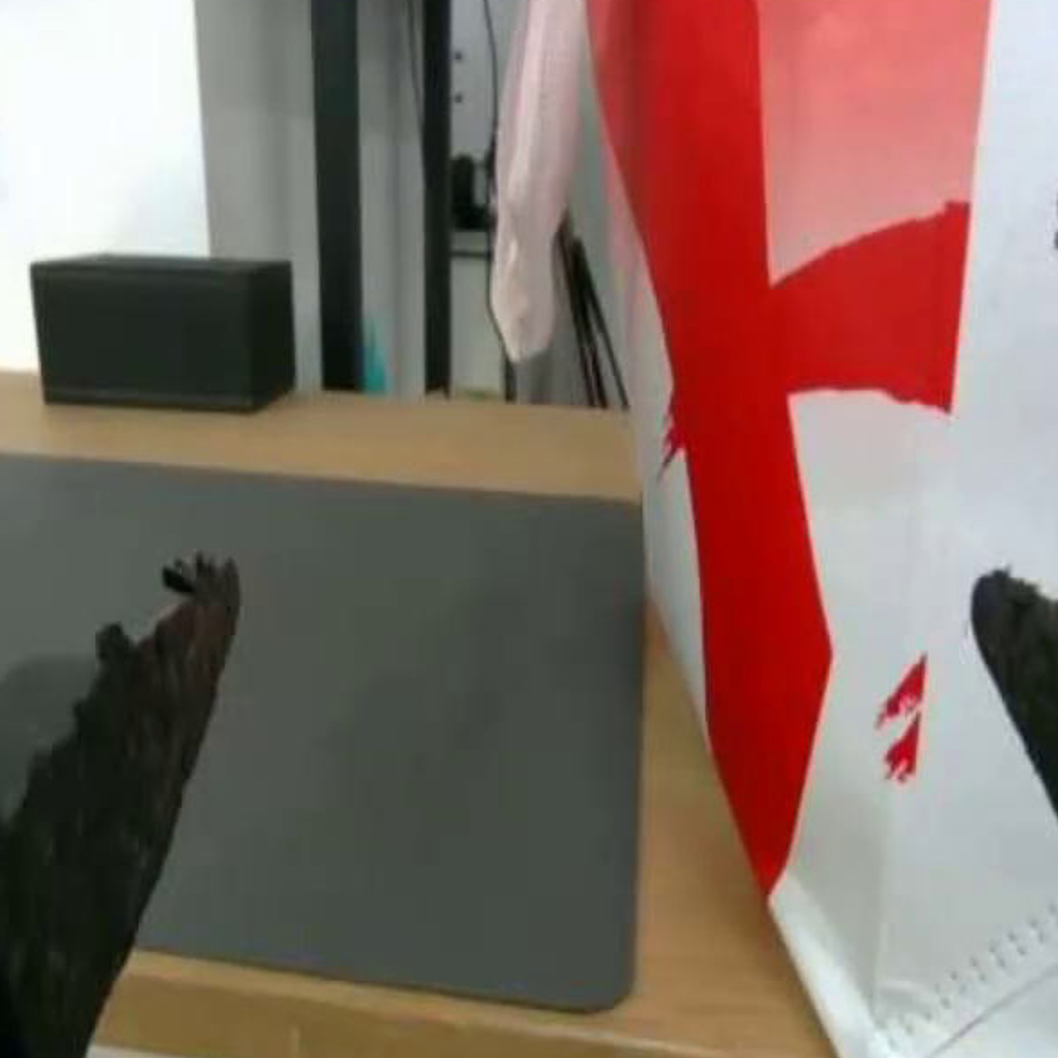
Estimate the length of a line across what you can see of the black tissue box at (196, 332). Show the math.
Real span ≈ 22.6 cm
Opposite edges: (36, 326), (291, 336)
Span in pixels = √((291 − 36)² + (336 − 326)²) = 255 px
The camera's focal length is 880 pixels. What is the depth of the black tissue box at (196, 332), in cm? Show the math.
Distance from the camera = focal length × real span ÷ span in pixels = 880 × 22.6 ÷ 255 = 78.0 cm
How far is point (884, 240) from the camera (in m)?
0.193
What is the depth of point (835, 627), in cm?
21.9
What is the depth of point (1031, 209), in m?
0.184
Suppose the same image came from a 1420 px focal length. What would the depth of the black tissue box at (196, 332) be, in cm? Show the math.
Distance from the camera = focal length × real span ÷ span in pixels = 1420 × 22.6 ÷ 255 = 125.9 cm
